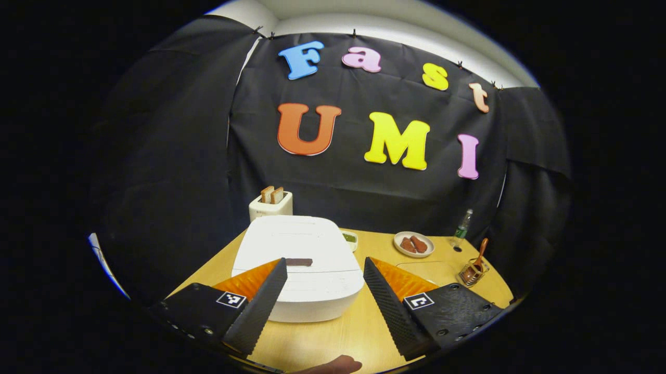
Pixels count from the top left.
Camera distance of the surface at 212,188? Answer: Roughly 26.3 in.
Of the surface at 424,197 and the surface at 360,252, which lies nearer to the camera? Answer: The surface at 360,252.
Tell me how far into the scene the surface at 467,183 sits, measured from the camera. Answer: Roughly 27.9 in.
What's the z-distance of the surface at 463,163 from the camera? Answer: Roughly 26.8 in.
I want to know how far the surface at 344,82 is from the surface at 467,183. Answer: Roughly 36.0 in.
